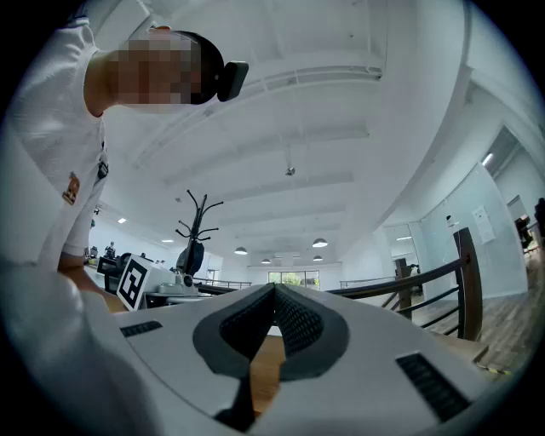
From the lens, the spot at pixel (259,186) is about 388 centimeters away.
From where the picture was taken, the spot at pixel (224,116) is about 206 centimeters away.
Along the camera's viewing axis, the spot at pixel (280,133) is 252 centimeters out.
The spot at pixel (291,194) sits 416 centimeters from the camera.
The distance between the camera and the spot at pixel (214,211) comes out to 479 centimeters.
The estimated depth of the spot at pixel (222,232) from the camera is 610 centimeters.
